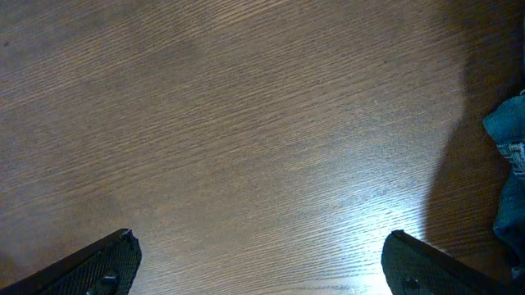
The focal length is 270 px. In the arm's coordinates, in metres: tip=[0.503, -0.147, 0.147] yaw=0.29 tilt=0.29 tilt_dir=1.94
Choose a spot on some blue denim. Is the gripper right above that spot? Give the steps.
Blue denim: at (504, 123)
Going straight down, the gripper lands at: (265, 161)
Offset right in the picture ≈ 0.201 m
Offset up in the picture ≈ 0.037 m
Picture right, in the arm's axes = (cos(yaw), sin(yaw)) = (cos(0.29), sin(0.29)) = (0.958, 0.286)
Picture up, in the arm's axes = (-sin(yaw), cos(yaw)) = (-0.286, 0.958)
Move = offset right × picture right + offset up × picture up = 0.201 × (0.958, 0.286) + 0.037 × (-0.286, 0.958) = (0.182, 0.093) m
New position = tip + move = (0.503, -0.147) + (0.182, 0.093) = (0.685, -0.054) m
Distance to move = √(0.182² + 0.093²) = 0.204 m
Lined up (within 0.02 m)? 0.204 ≥ 0.02, so no
